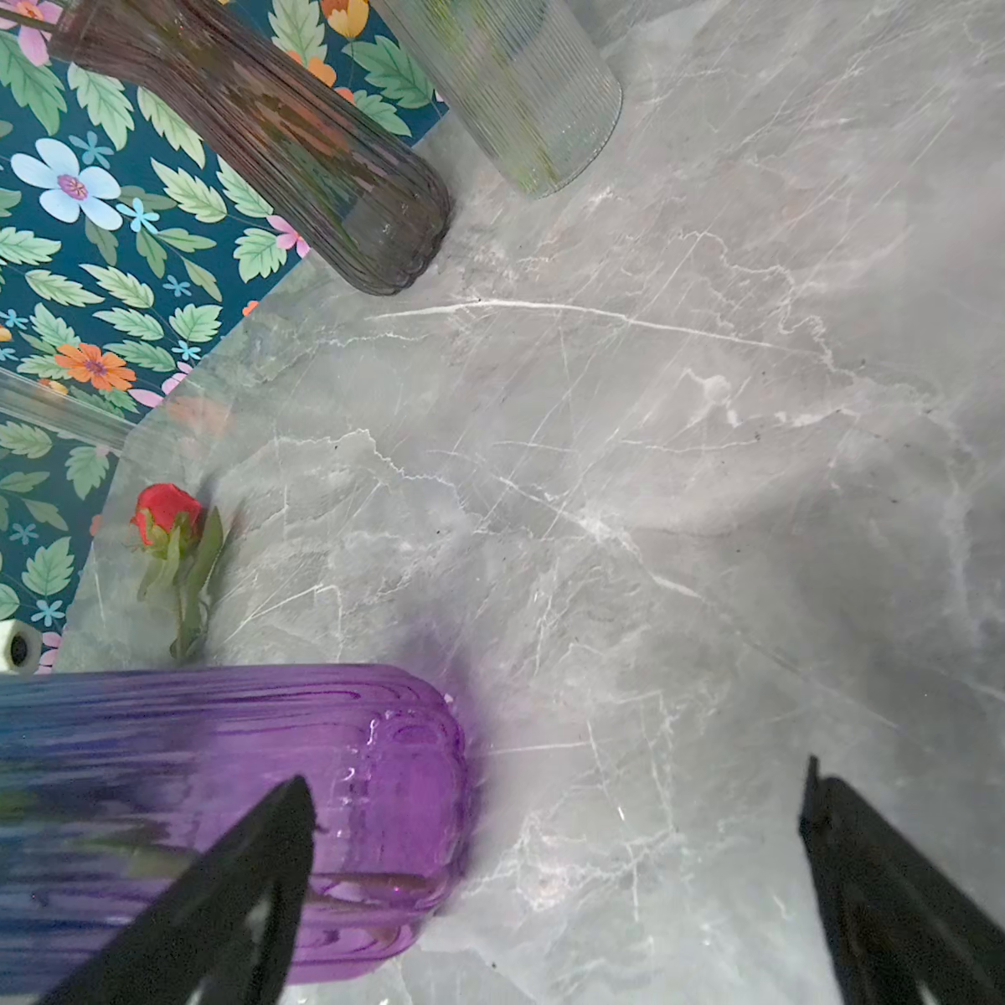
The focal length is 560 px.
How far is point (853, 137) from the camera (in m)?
0.232
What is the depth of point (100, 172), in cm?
55.8
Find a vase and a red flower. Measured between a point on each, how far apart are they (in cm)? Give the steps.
Vase: at (337, 176), depth ~ 36.4 cm
Red flower: at (163, 500), depth ~ 49.8 cm
Offset in the image plane ~ 28.7 cm
Depth offset = 49.8 - 36.4 = 13.4 cm
Total distance = sqrt(offset in the image plane**2 + depth offset**2) = sqrt(28.7**2 + 13.4**2) = 31.7 cm
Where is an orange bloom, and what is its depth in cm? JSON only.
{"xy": [91, 364], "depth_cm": 74.9}
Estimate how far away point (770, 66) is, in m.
0.275
